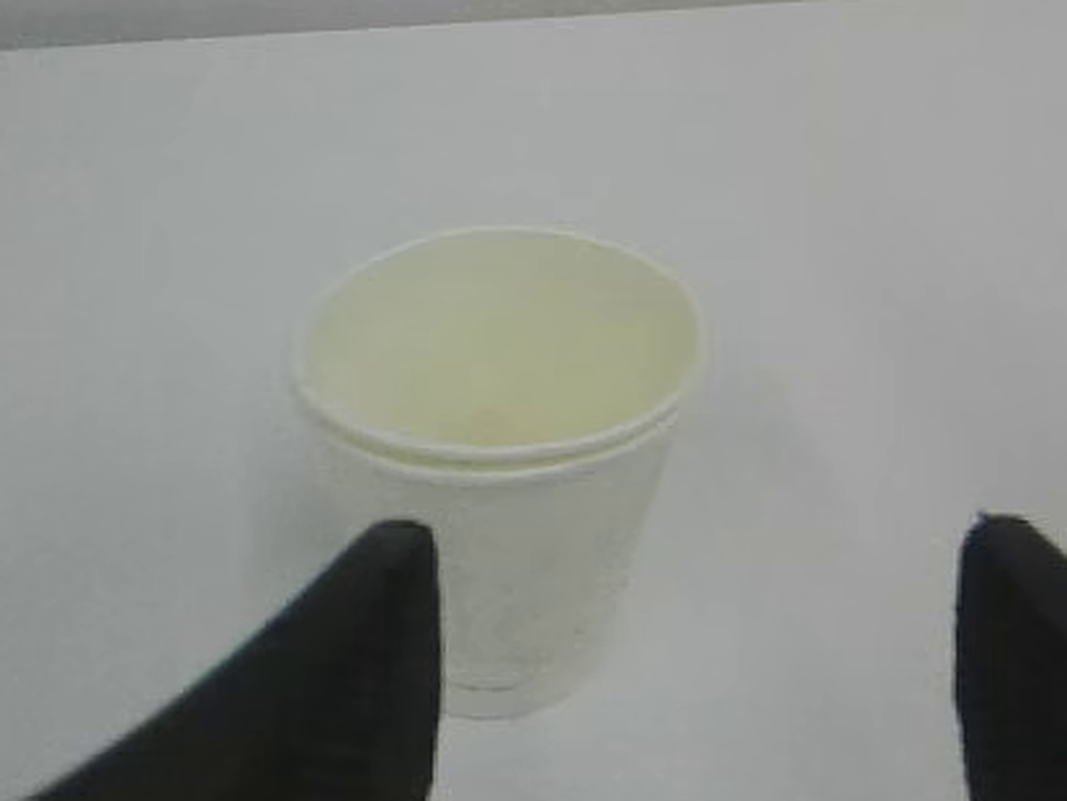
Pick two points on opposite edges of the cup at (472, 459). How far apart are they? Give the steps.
Actual span ≈ 6.8 cm
Opposite edges: (299, 402), (641, 515)
Apparent span = √((641 − 299)² + (515 − 402)²) = 360 px
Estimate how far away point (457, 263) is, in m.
0.26
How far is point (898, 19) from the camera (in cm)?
55.3
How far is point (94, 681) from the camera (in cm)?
26.8
